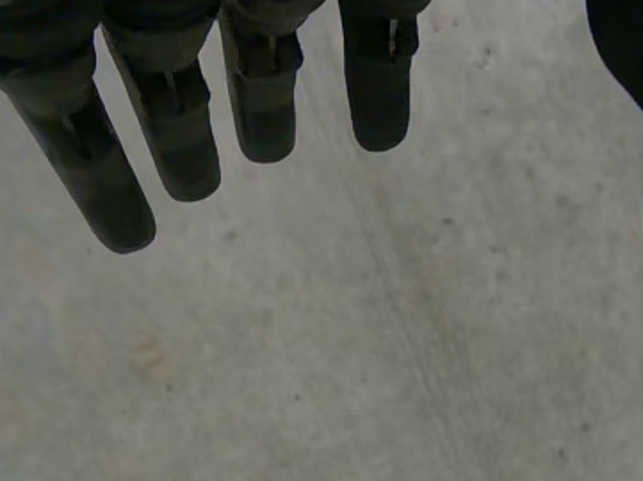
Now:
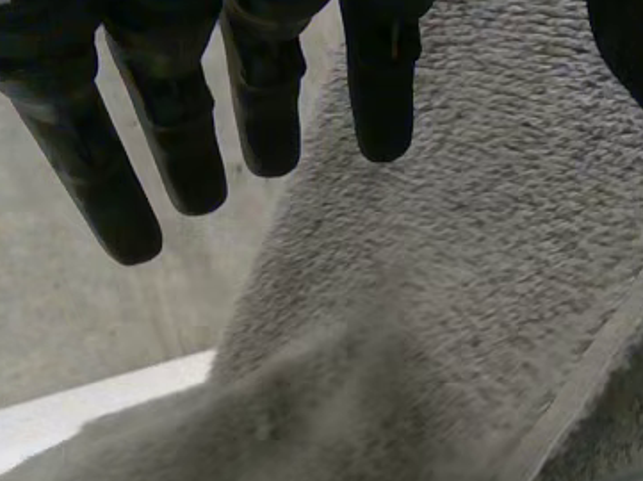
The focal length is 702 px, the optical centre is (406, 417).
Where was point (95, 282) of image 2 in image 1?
out of view
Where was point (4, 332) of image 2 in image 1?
out of view
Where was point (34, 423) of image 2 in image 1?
out of view
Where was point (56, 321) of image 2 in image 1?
out of view
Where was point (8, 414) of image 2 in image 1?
out of view
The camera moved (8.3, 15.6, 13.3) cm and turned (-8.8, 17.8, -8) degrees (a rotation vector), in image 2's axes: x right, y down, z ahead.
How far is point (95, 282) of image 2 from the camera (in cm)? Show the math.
In image 1: out of view, so can't triangulate
Depth by eye ≈ 59.8 cm
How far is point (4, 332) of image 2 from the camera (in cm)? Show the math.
In image 1: out of view, so can't triangulate
Depth by eye ≈ 57.4 cm
